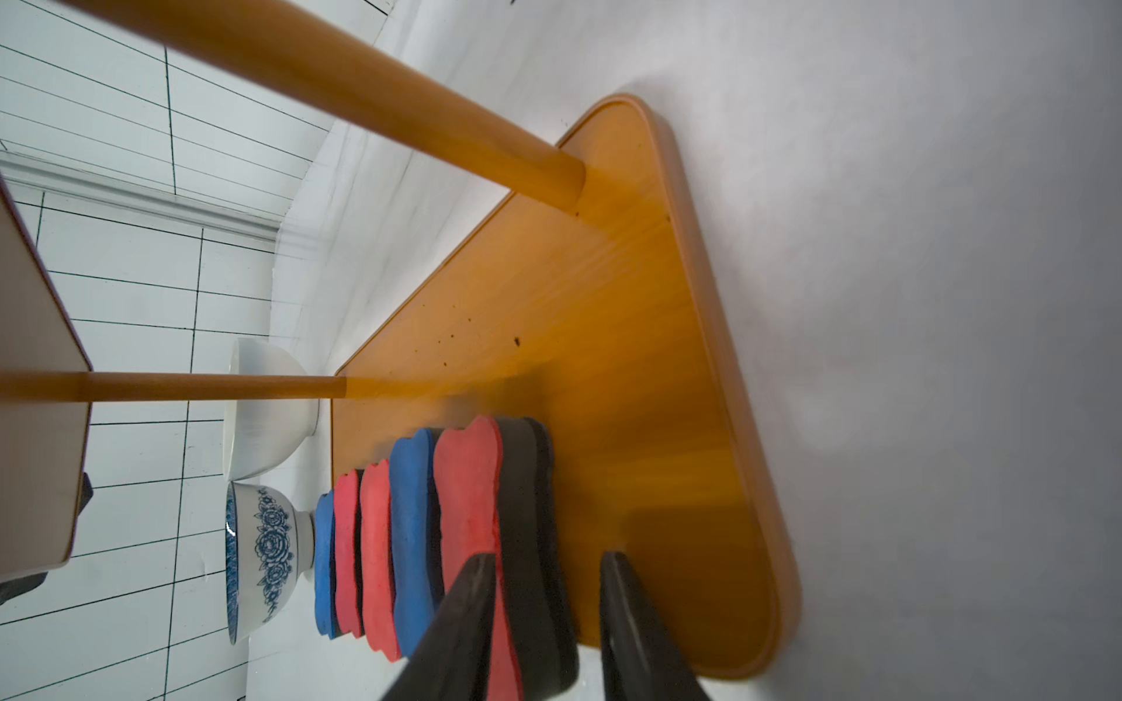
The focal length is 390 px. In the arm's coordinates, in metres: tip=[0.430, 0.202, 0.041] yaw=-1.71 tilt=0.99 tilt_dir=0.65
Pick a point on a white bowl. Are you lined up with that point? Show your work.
White bowl: at (270, 534)
Going straight down, the gripper lands at: (596, 559)
Gap right in the image ≈ -0.321 m
Gap up in the image ≈ -0.051 m, after correcting for the viewing angle (in raw pixels, the point is above the landing spot)
Image right, in the arm's axes = (cos(yaw), sin(yaw)) = (cos(-1.71), sin(-1.71)) = (-0.139, -0.990)
Image up, in the arm's axes = (-sin(yaw), cos(yaw)) = (0.990, -0.139)
Move = gap right * image right + gap up * image up = -0.321 * (-0.139, -0.990) + (-0.051) * (0.990, -0.139) = (-0.006, 0.325) m
Goal = tip + move = (0.430, 0.202) + (-0.006, 0.325) = (0.424, 0.527) m
Distance to move = sqrt((-0.006)^2 + 0.325^2) = 0.325 m
Lined up (within 0.02 m)? 0.325 >= 0.02, so no
